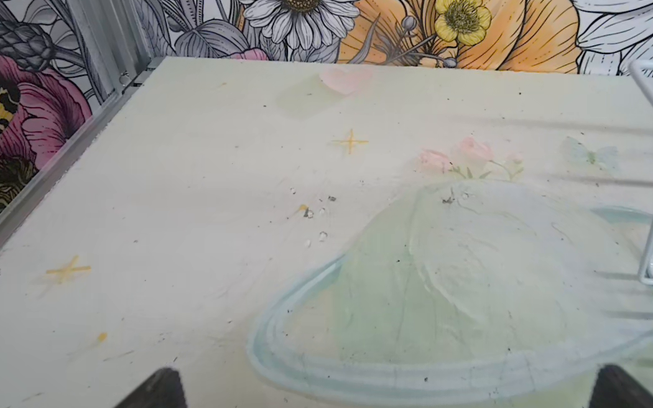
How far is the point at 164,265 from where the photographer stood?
26.8cm

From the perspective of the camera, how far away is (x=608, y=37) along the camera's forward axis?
15.19 inches

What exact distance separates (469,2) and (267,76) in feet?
0.70

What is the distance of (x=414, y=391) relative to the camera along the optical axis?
0.20 metres

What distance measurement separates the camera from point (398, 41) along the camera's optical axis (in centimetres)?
43.0

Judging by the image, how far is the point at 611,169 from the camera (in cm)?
29.3

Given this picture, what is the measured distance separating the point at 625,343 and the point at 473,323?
80mm

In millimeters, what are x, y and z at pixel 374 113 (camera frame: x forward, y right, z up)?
(360, 43, 75)

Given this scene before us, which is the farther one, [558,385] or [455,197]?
[455,197]

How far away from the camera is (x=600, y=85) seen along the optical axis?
373mm

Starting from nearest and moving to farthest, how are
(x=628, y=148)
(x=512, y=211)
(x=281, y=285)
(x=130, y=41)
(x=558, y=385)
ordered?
(x=558, y=385)
(x=281, y=285)
(x=512, y=211)
(x=628, y=148)
(x=130, y=41)

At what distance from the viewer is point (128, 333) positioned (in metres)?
0.24

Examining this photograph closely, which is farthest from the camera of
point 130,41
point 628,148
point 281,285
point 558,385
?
point 130,41

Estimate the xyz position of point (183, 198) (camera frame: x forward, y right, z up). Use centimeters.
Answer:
(30.6, -9.4, 0.6)

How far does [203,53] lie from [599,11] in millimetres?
424

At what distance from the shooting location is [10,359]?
0.24 m

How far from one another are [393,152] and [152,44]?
1.025 feet

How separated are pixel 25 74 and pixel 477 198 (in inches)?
14.81

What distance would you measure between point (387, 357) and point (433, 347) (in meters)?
0.03

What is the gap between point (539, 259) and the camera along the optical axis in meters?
0.25

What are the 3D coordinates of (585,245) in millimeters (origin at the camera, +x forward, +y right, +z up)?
(250, 166, -25)

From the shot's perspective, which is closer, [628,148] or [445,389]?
[445,389]

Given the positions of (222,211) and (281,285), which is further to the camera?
(222,211)
